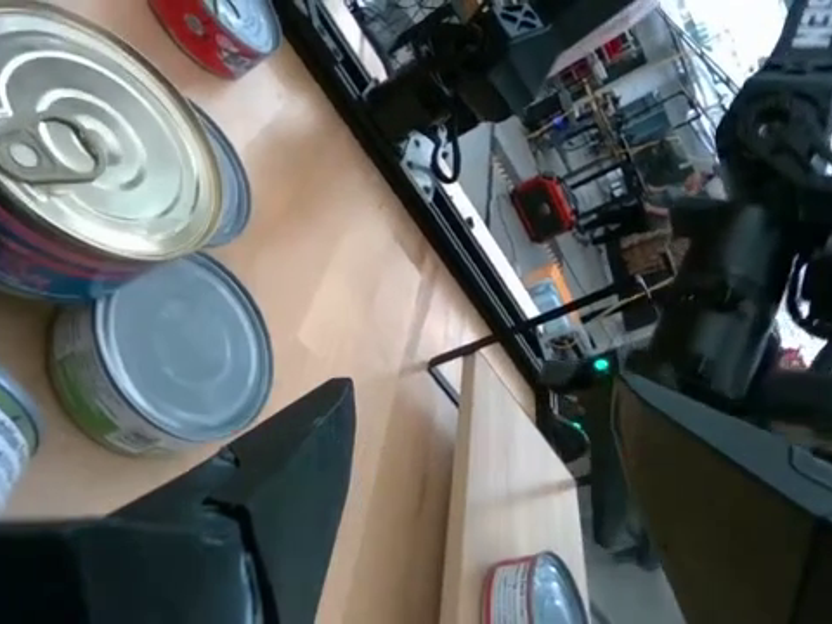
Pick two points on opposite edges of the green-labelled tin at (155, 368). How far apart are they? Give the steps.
Physical span ≈ 8.7 cm
Edges: (63, 407), (264, 324)
Span in the image = √((264 − 63)² + (407 − 324)²) = 217 px
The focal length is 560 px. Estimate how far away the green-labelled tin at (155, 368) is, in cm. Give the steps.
Depth = focal length × physical span / span in the image = 560 × 8.7 / 217 = 22.5 cm
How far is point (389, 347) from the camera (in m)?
0.424
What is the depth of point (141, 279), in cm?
21.5
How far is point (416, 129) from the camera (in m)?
0.510
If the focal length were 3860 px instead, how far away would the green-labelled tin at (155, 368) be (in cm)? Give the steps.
Depth = focal length × physical span / span in the image = 3860 × 8.7 / 217 = 154.8 cm
